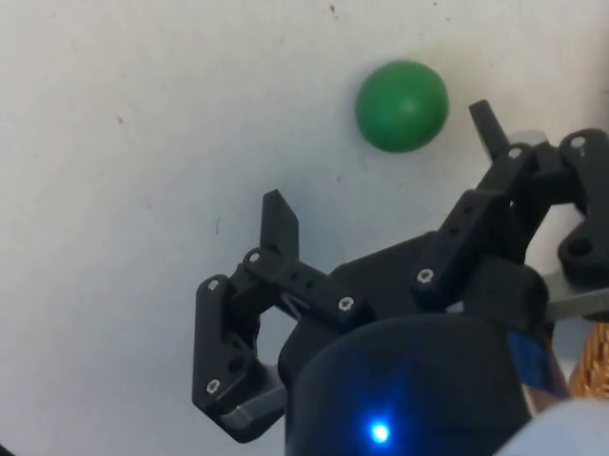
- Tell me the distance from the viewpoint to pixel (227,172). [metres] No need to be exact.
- 0.33 m
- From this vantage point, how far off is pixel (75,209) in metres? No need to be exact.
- 0.35 m
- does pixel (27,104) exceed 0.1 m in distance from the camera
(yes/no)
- yes
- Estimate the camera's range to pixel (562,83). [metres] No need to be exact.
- 0.29 m
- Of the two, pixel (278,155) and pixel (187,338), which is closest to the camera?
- pixel (278,155)
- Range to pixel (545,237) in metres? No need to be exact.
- 0.35 m
